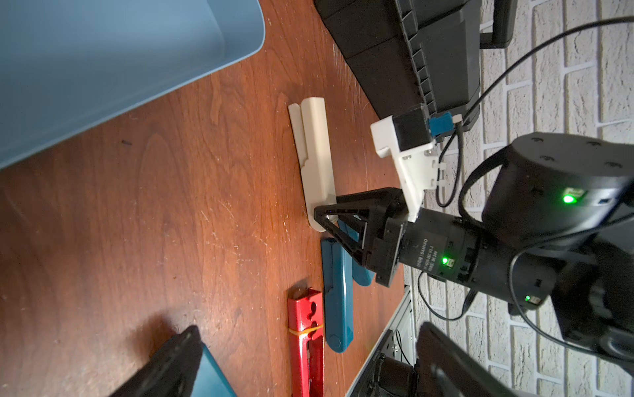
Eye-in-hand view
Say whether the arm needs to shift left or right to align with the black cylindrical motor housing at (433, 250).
Right, that's it.
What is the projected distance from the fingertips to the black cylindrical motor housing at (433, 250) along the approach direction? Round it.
Close to 4 inches.
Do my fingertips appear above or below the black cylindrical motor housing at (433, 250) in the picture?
In the picture, the fingertips are below the black cylindrical motor housing at (433, 250).
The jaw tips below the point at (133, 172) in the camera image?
Yes.
